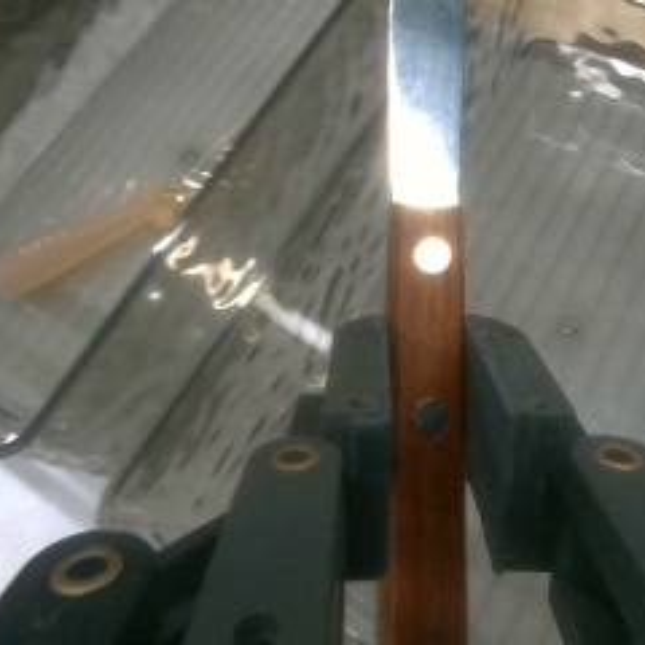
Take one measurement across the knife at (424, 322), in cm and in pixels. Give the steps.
Physical span ~ 1.1 cm
Endpoints: (391, 322), (463, 322)
Apparent span = 463 - 391 = 72 px
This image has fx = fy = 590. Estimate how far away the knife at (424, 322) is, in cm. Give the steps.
Distance from the camera = focal length * physical span / apparent span = 590 * 1.1 / 72 = 9.0 cm
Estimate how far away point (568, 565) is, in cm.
6.7
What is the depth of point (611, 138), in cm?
24.7
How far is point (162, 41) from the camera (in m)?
0.303
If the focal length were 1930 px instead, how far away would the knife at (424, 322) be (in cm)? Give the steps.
Distance from the camera = focal length * physical span / apparent span = 1930 * 1.1 / 72 = 29.5 cm
